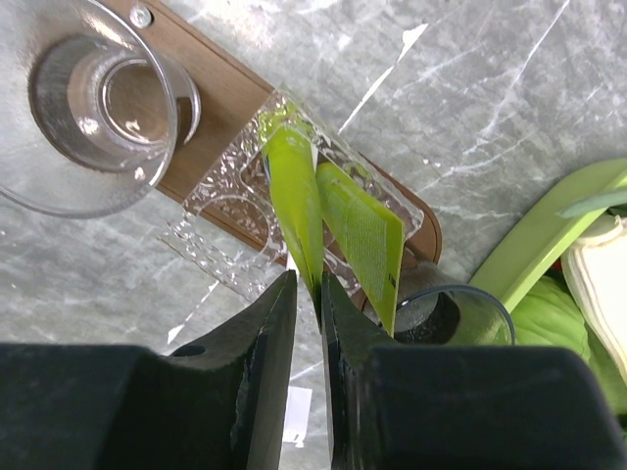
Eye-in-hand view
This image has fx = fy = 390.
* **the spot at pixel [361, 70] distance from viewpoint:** 27.6 centimetres.
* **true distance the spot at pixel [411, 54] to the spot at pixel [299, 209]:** 19.9 centimetres.
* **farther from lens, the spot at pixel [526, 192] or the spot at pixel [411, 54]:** The spot at pixel [526, 192].
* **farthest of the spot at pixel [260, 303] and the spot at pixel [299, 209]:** The spot at pixel [299, 209].
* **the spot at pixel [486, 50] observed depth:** 28.2 centimetres.
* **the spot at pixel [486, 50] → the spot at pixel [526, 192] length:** 12.1 centimetres.
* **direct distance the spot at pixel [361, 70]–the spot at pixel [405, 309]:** 17.7 centimetres.
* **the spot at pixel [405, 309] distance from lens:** 28.8 centimetres.
